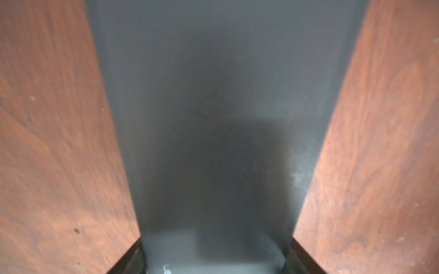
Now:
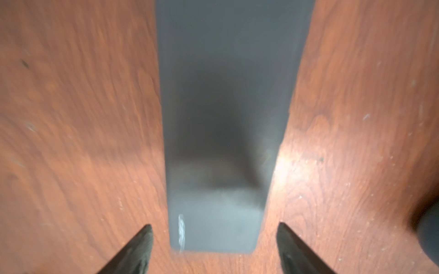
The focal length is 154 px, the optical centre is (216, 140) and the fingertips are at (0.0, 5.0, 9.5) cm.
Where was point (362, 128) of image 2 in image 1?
[396, 246]
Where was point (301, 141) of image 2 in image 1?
[335, 259]
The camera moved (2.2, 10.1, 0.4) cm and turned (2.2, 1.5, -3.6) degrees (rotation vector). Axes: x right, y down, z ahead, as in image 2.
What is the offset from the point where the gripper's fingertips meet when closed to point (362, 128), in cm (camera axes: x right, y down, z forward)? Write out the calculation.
Same point in image 1: (396, 246)
Lens distortion: small
Corrected for the turn = (396, 246) rotated by (-2.2, -1.5, 3.6) degrees = (385, 263)
Disparity in y = 263 - 128 = 135 px
Pixels from centre = 263 - 140 = 123 px
Depth = (focal length * move down - pixels from centre * move ahead) / disparity = (154 * 10.1 - 123 * 0.4) / 135 = (1555.4 - 49.2) / 135 = 1506.2 / 135 = 11.2 cm
Right of the camera = (x - centre x) * depth / focal length = (362 - 216) * 11.2 / 154 = 10.6 cm
Down from the camera = (y - centre y) * depth / focal length = (128 - 140) * 11.2 / 154 = -0.9 cm
Offset = (right, down, depth) - fingertips = (10.6, -0.9, 11.2) - (0.0, 5.0, 9.5) = (10.6, -5.9, 1.7) cm
Is that point where the fingertips would close? no
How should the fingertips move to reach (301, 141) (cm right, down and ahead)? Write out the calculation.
Same point in image 1: (335, 259)
Lens distortion: small
Corrected for the turn = (335, 259) rotated by (-2.2, -1.5, 3.6) degrees = (324, 274)
Disparity in y = 274 - 141 = 133 px
Pixels from centre = 274 - 140 = 134 px
Depth = (focal length * move down - pixels from centre * move ahead) / disparity = (154 * 10.1 - 134 * 0.4) / 133 = (1555.4 - 53.6) / 133 = 1501.8 / 133 = 11.3 cm
Right of the camera = (x - centre x) * depth / focal length = (301 - 216) * 11.3 / 154 = 6.2 cm
Down from the camera = (y - centre y) * depth / focal length = (141 - 140) * 11.3 / 154 = 0.1 cm
Offset = (right, down, depth) - fingertips = (6.2, 0.1, 11.3) - (0.0, 5.0, 9.5) = (6.2, -4.9, 1.8) cm
Is that point where the fingertips would close? no
